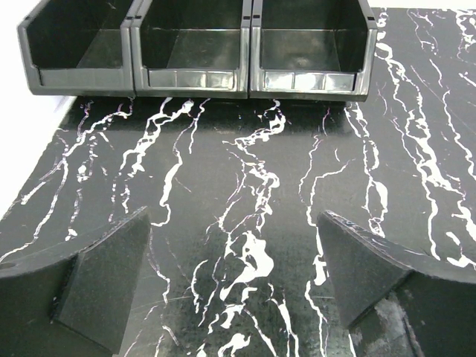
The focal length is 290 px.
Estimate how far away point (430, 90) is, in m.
0.335
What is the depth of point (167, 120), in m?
0.325
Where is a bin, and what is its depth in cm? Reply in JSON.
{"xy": [75, 41], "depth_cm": 37.4}
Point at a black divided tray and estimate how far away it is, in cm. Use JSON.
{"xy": [212, 48], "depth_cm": 39.2}
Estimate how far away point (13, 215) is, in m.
0.266
